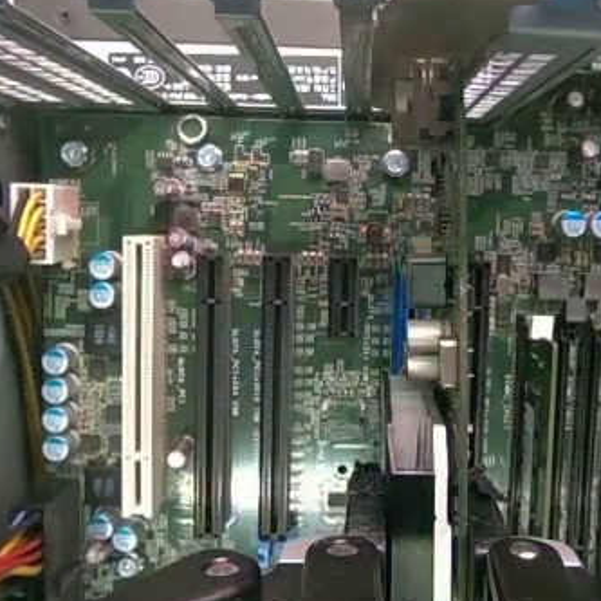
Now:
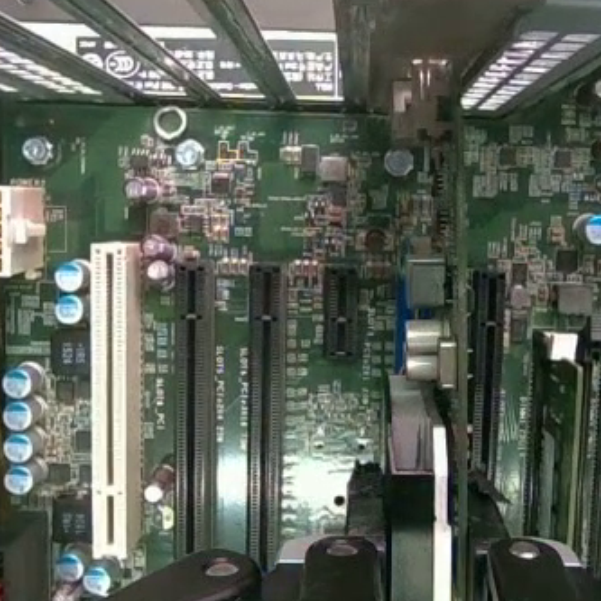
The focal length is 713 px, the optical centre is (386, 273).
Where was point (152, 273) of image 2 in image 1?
[176, 262]
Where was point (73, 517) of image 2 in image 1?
[103, 481]
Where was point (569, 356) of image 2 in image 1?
[547, 335]
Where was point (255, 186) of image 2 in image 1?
[267, 186]
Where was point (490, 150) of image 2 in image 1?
[476, 153]
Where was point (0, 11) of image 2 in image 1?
[62, 34]
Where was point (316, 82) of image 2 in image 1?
[322, 93]
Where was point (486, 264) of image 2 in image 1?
[474, 255]
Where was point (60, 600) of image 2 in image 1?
[92, 556]
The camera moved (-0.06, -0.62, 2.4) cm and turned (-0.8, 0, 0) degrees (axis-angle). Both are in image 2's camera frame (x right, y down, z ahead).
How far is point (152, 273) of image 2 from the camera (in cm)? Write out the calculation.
Same point in image 1: (176, 262)
Lens distortion: small
With the camera's turn undone = (176, 262) rotated by (0.8, 0, 0) degrees = (176, 252)
Parallax in x = 176 − 152 = 24 px
Pixels from centre = 176 − 386 = -210 px
Depth = (focal length × move right − pixels from centre × move ahead) ÷ parallax = (713 × (-0.06) − (-210) × 2.4) ÷ 24 = (-42.78 − (-504)) ÷ 24 = 461.22 ÷ 24 = 19.2 cm
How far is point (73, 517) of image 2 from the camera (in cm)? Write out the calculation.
Same point in image 1: (103, 481)
Lens distortion: small
With the camera's turn undone = (103, 481) rotated by (0.8, 0, 0) degrees = (104, 470)
Parallax in y = 470 − 517 = -47 px
Pixels from centre = 470 − 273 = 197 px
Depth = (focal length × move down − pixels from centre × move ahead) ÷ parallax = (713 × (-0.62) − 197 × 2.4) ÷ (-47) = (-442.06 − 472.8) ÷ (-47) = -914.86 ÷ (-47) = 19.5 cm
